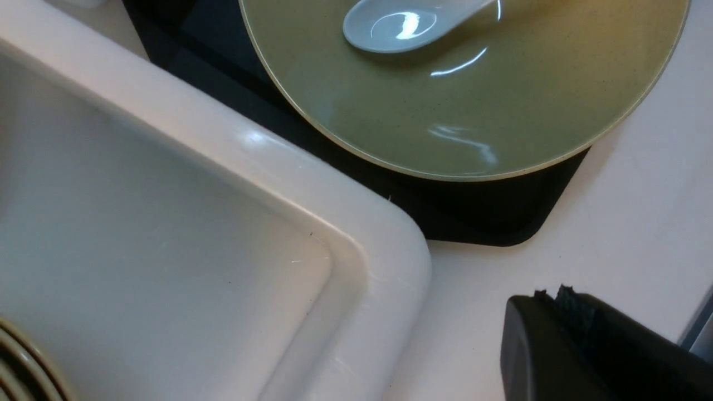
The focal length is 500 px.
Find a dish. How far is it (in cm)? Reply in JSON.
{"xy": [474, 109], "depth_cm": 29.9}
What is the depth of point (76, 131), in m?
0.338
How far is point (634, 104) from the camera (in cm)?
23.1
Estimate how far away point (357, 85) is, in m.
0.304
